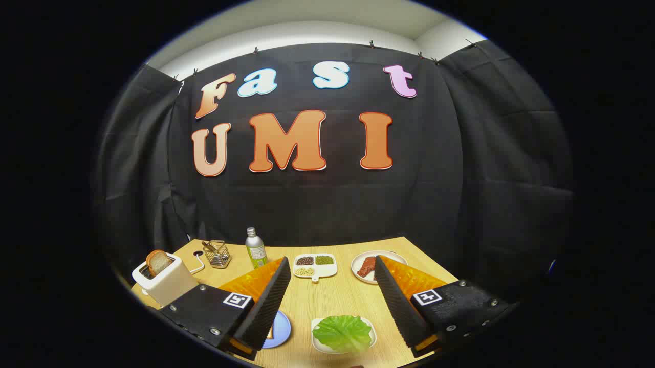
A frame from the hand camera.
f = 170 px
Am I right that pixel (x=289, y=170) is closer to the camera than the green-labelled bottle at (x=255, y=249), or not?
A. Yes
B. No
B.
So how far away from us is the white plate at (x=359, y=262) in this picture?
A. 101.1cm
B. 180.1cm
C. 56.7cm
C.
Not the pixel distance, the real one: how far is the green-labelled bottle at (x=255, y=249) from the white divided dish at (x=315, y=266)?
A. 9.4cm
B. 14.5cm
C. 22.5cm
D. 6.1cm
C.
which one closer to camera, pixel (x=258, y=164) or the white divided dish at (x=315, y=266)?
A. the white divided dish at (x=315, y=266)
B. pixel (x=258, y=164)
A.
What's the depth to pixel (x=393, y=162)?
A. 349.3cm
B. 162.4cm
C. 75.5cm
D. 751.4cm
C.
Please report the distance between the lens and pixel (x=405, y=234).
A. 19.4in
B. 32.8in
B.
